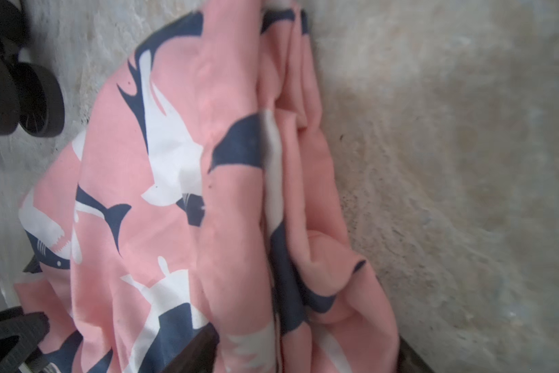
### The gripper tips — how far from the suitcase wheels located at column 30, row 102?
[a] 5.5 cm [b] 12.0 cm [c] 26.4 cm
[c] 26.4 cm

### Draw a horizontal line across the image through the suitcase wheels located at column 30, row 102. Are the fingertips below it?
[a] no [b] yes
[b] yes

